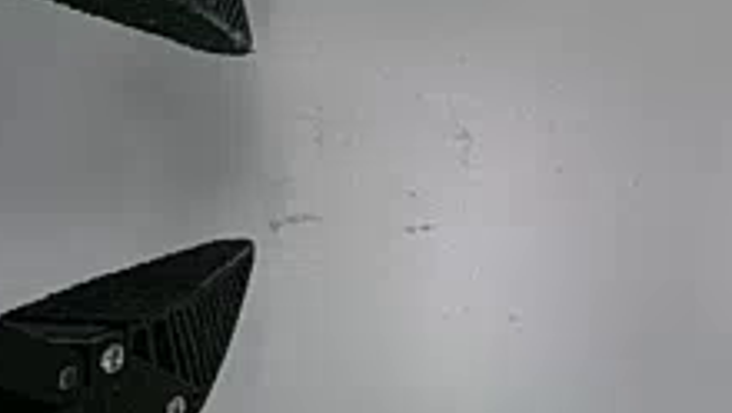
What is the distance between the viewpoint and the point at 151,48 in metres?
0.213

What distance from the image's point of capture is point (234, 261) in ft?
0.613

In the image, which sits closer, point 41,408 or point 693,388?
point 41,408

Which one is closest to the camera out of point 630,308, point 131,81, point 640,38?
point 131,81

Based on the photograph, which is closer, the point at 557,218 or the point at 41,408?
the point at 41,408

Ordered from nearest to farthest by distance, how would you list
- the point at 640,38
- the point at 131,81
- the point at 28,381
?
the point at 28,381, the point at 131,81, the point at 640,38

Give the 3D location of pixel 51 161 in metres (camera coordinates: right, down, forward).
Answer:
(-0.082, -0.013, 0.211)

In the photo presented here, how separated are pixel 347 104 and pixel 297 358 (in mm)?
89

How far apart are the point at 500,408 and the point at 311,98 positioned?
0.161m

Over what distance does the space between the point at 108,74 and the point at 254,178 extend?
0.168 ft

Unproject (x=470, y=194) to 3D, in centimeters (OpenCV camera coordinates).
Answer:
(4.1, -0.5, 27.4)

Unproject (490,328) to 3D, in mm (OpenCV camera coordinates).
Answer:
(52, 49, 296)

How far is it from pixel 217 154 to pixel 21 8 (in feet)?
0.208

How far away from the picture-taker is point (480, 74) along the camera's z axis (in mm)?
261

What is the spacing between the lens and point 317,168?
0.244m

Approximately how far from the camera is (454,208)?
27.2 cm

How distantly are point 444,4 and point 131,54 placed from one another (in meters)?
0.101

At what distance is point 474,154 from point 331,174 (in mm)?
57

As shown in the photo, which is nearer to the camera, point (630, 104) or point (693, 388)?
point (630, 104)

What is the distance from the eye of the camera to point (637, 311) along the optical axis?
33.4 cm

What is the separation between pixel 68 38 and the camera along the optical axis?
0.204 metres

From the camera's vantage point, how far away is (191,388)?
0.553ft

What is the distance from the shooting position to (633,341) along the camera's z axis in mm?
339
